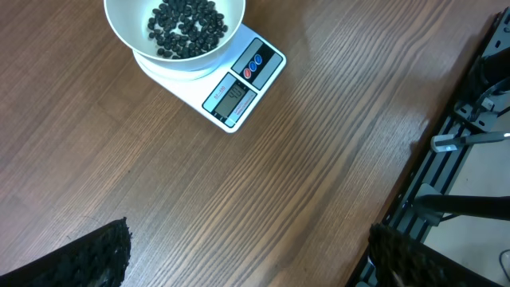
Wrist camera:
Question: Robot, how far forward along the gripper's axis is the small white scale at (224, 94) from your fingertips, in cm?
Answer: 30.1 centimeters

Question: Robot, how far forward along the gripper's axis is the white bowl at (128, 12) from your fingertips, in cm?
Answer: 30.7 centimeters

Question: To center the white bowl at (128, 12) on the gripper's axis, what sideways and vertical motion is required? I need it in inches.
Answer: Left 6.6 inches / up 3.1 inches

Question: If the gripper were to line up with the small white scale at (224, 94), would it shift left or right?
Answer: Left

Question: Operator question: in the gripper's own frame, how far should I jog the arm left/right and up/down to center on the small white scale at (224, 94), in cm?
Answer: Left 4.6 centimeters / down 2.9 centimeters

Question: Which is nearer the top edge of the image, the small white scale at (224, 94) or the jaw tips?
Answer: The small white scale at (224, 94)

